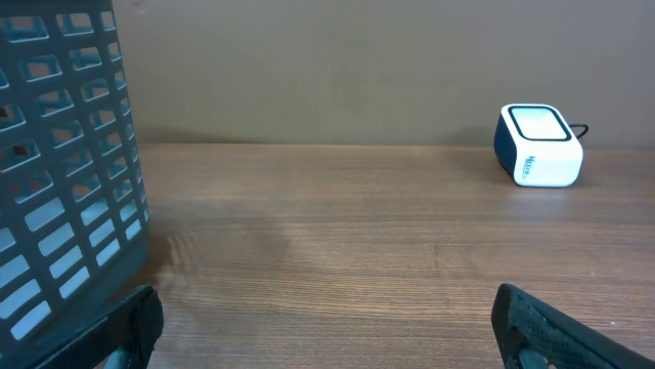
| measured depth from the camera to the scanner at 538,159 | 45.8 cm |
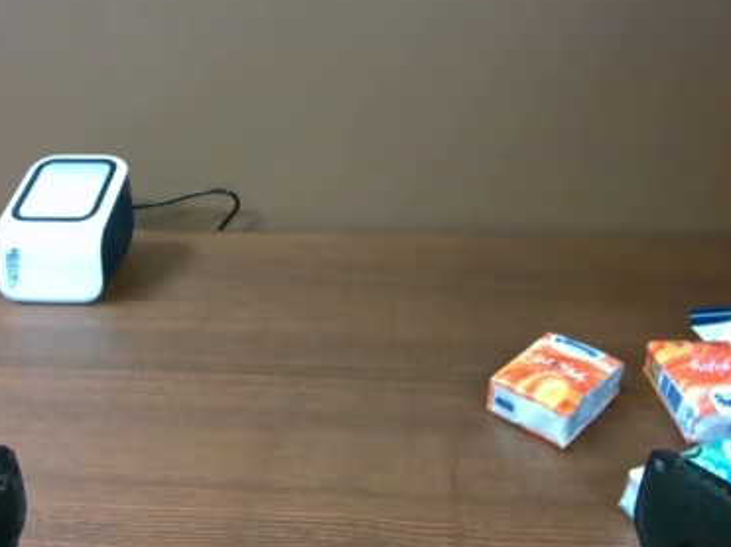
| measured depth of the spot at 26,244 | 47.8 cm |
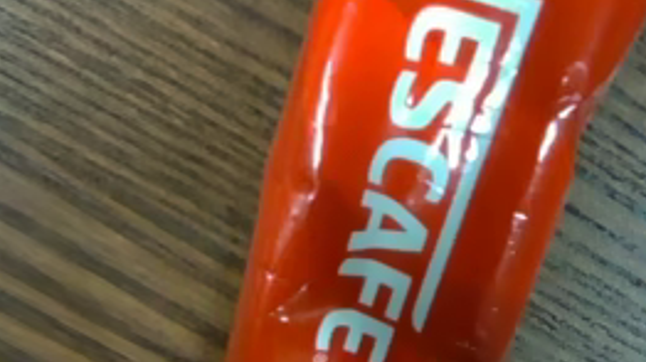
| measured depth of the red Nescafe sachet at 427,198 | 7.6 cm |
